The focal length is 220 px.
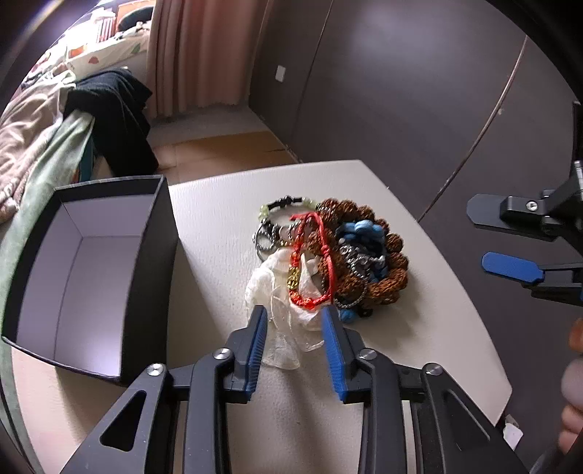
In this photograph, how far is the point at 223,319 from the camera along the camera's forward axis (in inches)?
5.35

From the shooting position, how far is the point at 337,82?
0.651 metres

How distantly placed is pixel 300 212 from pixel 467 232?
50.1 cm

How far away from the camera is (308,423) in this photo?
0.108 metres

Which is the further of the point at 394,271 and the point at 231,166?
the point at 231,166

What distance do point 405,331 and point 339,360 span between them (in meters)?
0.112

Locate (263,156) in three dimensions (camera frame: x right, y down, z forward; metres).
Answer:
(-0.144, -0.472, 1.023)

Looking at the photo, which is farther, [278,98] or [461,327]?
[278,98]

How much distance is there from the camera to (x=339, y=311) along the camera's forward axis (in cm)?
15.2

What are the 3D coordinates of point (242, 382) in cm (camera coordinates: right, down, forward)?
(-1.8, 4.5, 6.7)

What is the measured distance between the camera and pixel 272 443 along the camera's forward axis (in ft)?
0.316

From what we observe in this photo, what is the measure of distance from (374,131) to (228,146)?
742mm

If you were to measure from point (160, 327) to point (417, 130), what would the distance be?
678mm

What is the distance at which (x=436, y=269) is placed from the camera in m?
0.199

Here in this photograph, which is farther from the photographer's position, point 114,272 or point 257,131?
point 257,131

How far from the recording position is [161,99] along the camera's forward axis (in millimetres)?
955

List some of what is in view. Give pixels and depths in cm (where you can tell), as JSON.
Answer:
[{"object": "white table", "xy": [218, 226], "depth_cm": 17.6}, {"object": "clear plastic pouch", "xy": [284, 306]}, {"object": "open black box", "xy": [91, 269]}, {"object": "brown bead bracelet", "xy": [379, 262]}, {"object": "red cord bracelet", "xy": [309, 262]}, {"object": "black-and-green bead bracelet", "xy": [288, 202]}]

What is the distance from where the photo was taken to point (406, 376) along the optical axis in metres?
0.067
